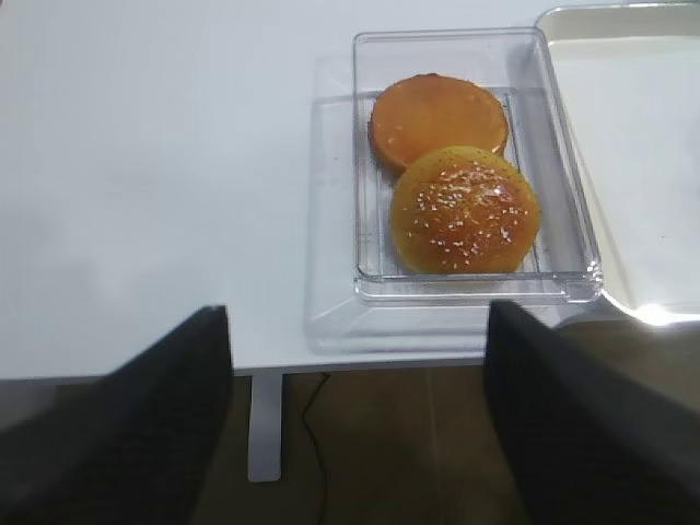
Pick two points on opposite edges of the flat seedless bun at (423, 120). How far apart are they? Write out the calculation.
Physical size ≈ 9.6 cm
Opposite edges: (370, 132), (501, 104)
Size in the image = √((501 − 370)² + (132 − 104)²) = 134 px
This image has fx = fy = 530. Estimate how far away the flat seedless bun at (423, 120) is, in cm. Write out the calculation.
Depth = focal length × physical size ÷ size in the image = 530 × 9.6 ÷ 134 = 38.0 cm
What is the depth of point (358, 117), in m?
0.41
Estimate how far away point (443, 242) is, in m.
0.31
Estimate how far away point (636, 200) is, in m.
0.36
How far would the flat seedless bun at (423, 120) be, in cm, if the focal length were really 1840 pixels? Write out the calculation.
Depth = focal length × physical size ÷ size in the image = 1840 × 9.6 ÷ 134 = 131.8 cm
